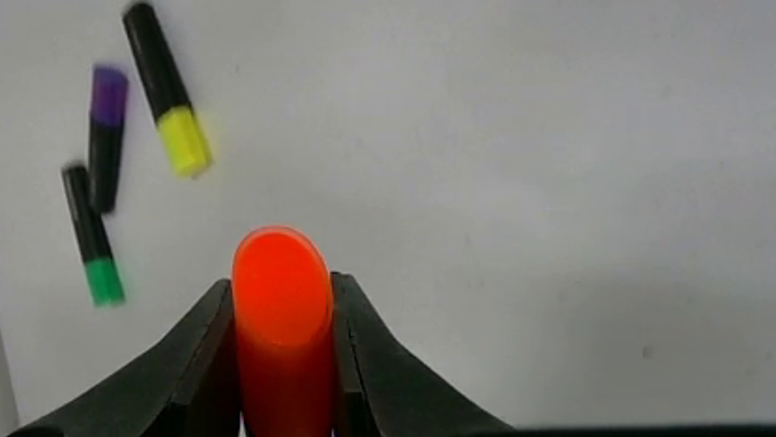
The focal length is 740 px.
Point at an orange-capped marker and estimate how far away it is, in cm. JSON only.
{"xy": [280, 274], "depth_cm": 12.1}
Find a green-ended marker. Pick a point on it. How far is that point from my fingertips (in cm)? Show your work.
Where the fingertips would meet: pixel (288, 292), depth ≈ 14.9 cm
Green-ended marker: pixel (105, 284), depth ≈ 52.0 cm
Forward = object depth − fingertip depth = 52.0 − 14.9 = 37.1 cm
Right of the fingertips ≈ -14.2 cm
Down from the fingertips ≈ 4.2 cm
Straight-line distance = √(forward² + right² + down²) = √(37.1² + (-14.2)² + 4.2²) = 39.9 cm
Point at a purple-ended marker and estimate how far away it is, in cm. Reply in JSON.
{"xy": [109, 89], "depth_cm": 46.3}
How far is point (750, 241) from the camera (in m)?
0.224
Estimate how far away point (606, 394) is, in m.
0.271
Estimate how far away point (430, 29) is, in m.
0.294
